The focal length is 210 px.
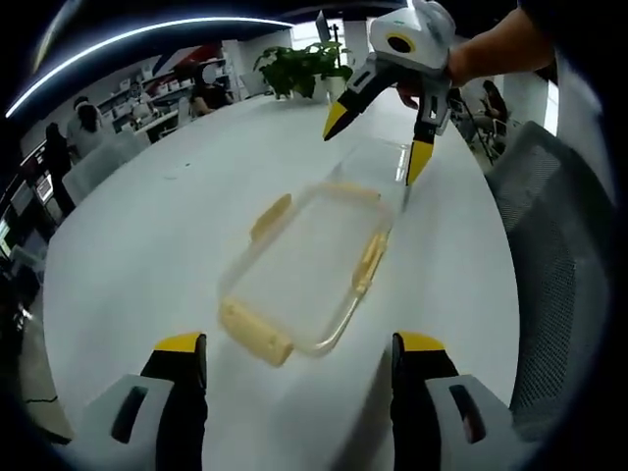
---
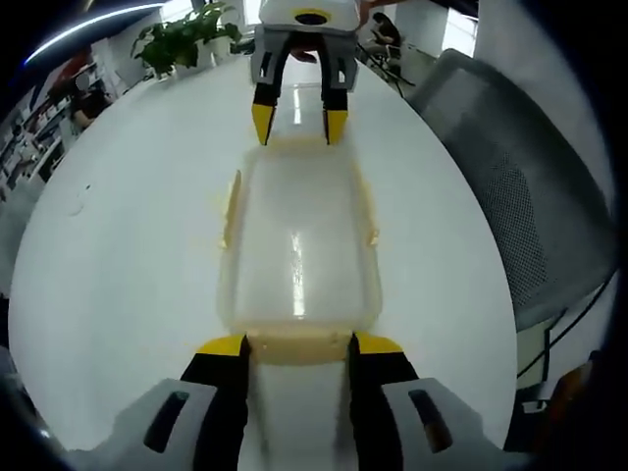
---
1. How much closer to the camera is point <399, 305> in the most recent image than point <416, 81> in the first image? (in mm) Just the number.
32
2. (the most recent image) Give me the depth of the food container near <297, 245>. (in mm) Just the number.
156
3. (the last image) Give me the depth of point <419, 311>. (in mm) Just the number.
132
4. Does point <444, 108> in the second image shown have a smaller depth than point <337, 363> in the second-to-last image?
No
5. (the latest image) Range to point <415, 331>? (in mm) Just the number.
125
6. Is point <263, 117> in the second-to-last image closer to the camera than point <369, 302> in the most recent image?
No
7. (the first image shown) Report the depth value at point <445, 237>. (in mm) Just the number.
191
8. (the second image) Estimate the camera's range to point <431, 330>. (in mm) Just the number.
124
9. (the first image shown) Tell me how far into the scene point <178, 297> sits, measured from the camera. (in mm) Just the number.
167
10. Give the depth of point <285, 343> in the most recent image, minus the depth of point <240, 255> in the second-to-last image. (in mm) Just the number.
-90
